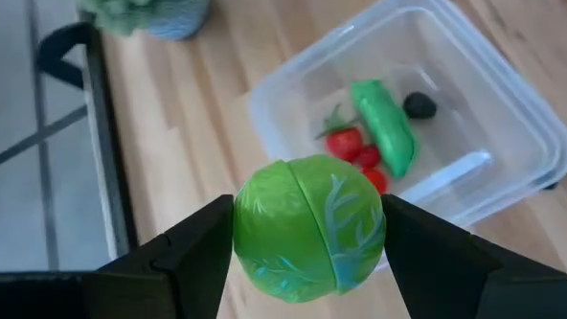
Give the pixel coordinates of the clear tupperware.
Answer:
[436,96]

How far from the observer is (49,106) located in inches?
75.96

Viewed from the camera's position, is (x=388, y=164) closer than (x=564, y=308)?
No

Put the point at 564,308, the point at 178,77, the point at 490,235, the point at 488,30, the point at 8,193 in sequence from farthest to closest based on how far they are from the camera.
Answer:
the point at 8,193
the point at 178,77
the point at 488,30
the point at 490,235
the point at 564,308

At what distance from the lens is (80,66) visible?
0.444m

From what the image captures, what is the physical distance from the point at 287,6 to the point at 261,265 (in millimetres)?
317

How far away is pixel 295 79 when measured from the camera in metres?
0.257

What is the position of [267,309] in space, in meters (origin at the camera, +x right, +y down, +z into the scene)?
(-0.014, 0.137, 0.282)

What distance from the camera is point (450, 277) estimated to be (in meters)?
0.068

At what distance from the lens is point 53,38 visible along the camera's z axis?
406mm

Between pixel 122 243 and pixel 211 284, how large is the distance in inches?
12.26

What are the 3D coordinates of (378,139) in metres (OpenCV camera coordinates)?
(0.079, -0.017, 0.255)

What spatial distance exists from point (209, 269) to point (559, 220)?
0.262 metres

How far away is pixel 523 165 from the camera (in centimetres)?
23.5

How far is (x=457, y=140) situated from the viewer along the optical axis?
0.253 m

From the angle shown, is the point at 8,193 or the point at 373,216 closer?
the point at 373,216

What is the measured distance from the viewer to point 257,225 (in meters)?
0.092

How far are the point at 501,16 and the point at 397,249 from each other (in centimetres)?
27.2

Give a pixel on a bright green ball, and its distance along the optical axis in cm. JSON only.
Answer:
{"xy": [309, 228], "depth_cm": 8.9}
